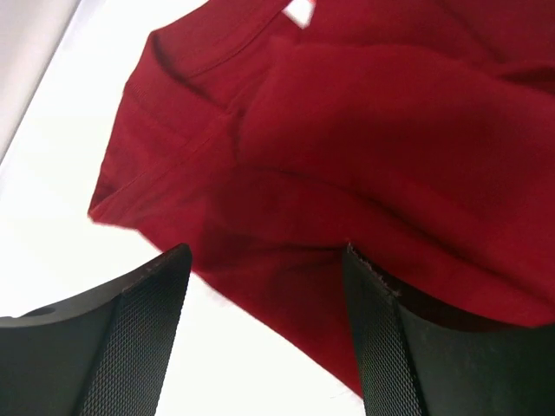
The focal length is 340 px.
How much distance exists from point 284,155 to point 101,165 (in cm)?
10.3

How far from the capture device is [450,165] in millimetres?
132

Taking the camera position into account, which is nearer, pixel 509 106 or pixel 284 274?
pixel 509 106

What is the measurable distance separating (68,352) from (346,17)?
150mm

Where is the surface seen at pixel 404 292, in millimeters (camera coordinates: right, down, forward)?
(35, 22, 93)

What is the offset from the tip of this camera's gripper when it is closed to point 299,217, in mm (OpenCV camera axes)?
(16, -14, 1)

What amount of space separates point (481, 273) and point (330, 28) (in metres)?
0.119

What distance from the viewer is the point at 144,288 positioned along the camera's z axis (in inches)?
3.87

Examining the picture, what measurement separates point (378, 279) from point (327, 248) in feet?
0.157

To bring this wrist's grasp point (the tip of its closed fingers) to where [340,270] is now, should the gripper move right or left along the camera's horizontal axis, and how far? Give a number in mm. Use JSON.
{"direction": "right", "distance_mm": 34}

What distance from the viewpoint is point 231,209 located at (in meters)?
0.160

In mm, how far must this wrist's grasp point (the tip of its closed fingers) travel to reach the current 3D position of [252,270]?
17

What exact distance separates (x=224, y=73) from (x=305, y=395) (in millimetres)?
164

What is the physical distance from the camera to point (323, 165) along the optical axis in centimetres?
14.7

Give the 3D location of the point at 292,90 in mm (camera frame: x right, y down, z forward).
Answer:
(7, -52, 148)

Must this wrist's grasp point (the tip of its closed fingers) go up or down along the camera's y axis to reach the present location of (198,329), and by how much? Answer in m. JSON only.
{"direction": "down", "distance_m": 0.046}

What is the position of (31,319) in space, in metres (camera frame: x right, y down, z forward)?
(-0.049, 0.022, 0.068)

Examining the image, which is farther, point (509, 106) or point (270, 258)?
point (270, 258)

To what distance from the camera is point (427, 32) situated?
0.133 m

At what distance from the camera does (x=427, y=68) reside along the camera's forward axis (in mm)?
134

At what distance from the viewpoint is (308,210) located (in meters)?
0.150

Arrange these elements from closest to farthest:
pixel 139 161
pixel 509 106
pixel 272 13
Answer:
pixel 509 106 → pixel 272 13 → pixel 139 161

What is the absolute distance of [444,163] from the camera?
13.3 cm

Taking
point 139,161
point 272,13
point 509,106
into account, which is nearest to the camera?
point 509,106

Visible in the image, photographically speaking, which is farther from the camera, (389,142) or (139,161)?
(139,161)

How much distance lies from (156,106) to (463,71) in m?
0.140

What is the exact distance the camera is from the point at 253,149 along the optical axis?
6.09 inches
